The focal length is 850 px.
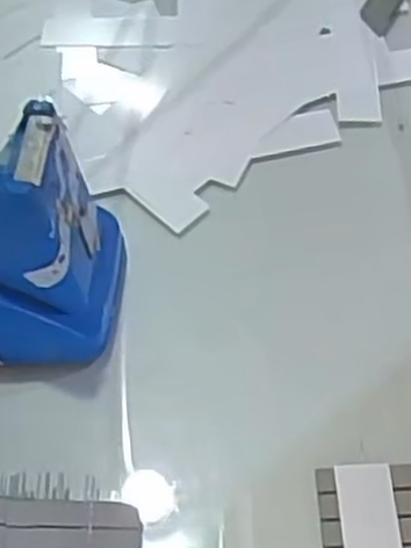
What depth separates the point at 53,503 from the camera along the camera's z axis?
32.3 cm

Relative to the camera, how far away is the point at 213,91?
44.0 cm

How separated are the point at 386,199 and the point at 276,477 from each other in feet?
0.501

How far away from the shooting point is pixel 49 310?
1.116 feet

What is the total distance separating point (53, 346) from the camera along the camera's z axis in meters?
0.355

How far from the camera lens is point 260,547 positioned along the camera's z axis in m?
0.323

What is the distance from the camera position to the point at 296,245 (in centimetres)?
40.2

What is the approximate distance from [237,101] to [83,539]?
0.232 m

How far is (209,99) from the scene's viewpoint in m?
0.438

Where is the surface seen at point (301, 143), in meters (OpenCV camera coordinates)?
(0.047, -0.064, 0.425)

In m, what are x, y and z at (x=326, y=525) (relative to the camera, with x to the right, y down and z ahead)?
(0.046, 0.096, 0.323)

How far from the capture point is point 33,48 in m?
0.464

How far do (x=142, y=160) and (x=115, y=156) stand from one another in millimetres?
15

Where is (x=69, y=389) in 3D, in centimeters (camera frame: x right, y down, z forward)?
(-5.8, 5.0, 36.1)

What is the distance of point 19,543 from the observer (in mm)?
313
